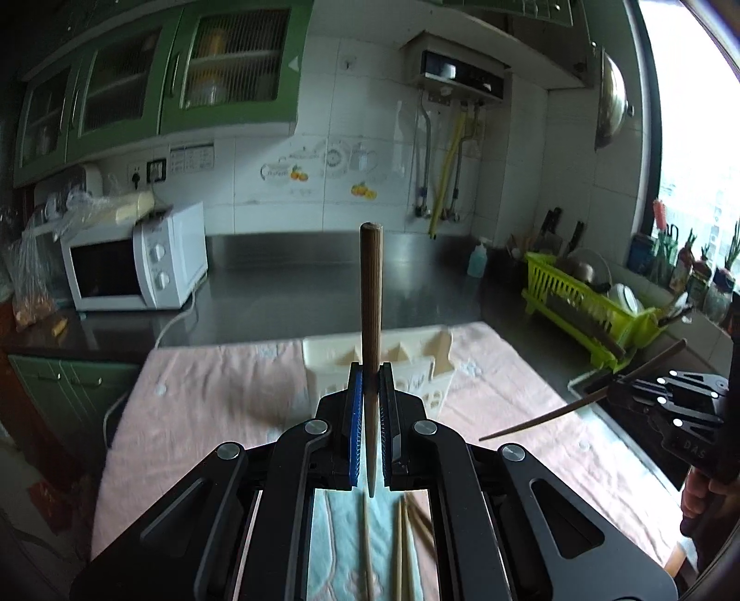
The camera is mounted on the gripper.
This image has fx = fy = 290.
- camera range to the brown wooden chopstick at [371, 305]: 10.4 cm
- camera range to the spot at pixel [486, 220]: 111.2 cm
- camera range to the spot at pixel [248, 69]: 53.2 cm
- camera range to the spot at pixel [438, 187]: 108.4 cm
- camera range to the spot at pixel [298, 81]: 53.0 cm
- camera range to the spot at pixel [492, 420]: 41.2 cm
